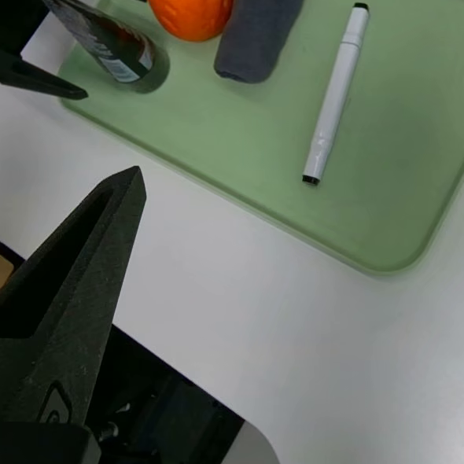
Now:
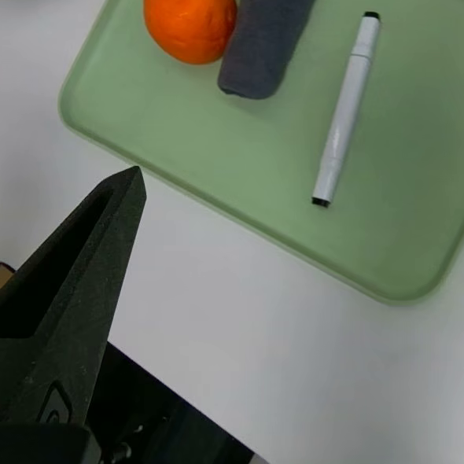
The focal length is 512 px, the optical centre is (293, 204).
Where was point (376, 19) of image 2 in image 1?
[365, 10]
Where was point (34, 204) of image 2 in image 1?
[29, 183]
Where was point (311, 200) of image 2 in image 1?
[302, 177]
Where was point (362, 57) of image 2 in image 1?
[351, 44]
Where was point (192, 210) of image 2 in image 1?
[186, 188]
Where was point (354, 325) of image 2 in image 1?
[340, 296]
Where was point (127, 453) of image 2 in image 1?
[114, 432]
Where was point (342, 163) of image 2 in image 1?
[331, 144]
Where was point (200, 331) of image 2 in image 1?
[193, 304]
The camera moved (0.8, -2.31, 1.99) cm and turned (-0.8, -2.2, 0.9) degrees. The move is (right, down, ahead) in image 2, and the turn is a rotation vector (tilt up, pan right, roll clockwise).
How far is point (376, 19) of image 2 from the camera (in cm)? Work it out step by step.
In image 1: (365, 10)
Lens distortion: small
Corrected for the turn = (365, 10) rotated by (0.8, 2.2, -0.9) degrees = (382, -1)
Disparity in y = -1 - 19 = -20 px
Pixels from centre = -1 - 204 = -205 px
Depth = (focal length * move down - pixels from centre * move ahead) / disparity = (512 * (-2.31) - (-205) * 1.99) / (-20) = (-1182.72 - (-407.95)) / (-20) = -774.77 / (-20) = 38.7 cm
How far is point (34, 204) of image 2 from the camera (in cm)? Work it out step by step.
In image 1: (29, 183)
Lens distortion: small
Corrected for the turn = (29, 183) rotated by (0.8, 2.2, -0.9) degrees = (53, 180)
Disparity in y = 180 - 204 = -24 px
Pixels from centre = 180 - 204 = -24 px
Depth = (focal length * move down - pixels from centre * move ahead) / disparity = (512 * (-2.31) - (-24) * 1.99) / (-24) = (-1182.72 - (-47.76)) / (-24) = -1134.96 / (-24) = 47.3 cm
